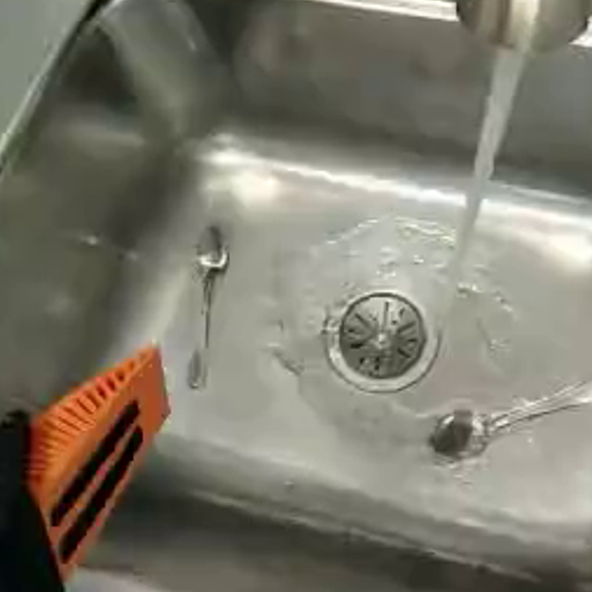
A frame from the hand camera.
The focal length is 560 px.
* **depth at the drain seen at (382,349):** 553 mm
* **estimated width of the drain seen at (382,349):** 99 mm
